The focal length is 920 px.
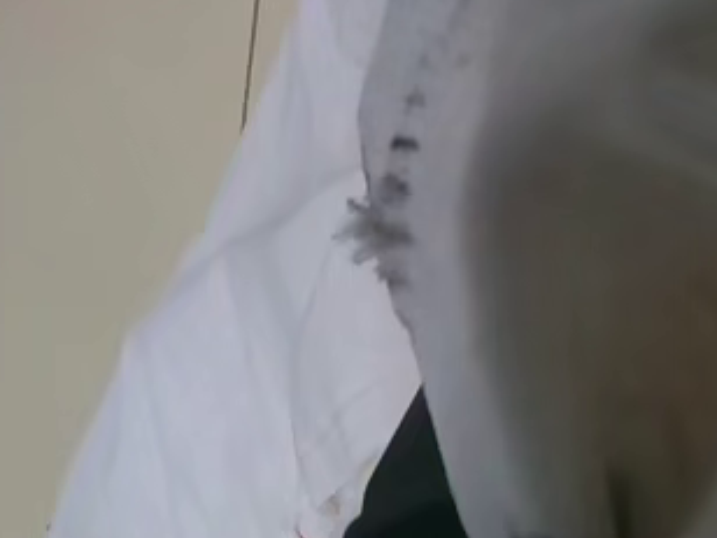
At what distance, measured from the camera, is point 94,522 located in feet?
0.780

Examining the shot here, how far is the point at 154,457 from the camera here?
0.713 ft

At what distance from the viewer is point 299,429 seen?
18.7 cm

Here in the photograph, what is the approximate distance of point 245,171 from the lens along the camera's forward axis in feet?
0.759

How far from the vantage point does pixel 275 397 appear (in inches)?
7.57

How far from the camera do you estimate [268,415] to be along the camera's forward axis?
7.62 inches

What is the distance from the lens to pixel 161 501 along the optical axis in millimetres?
214
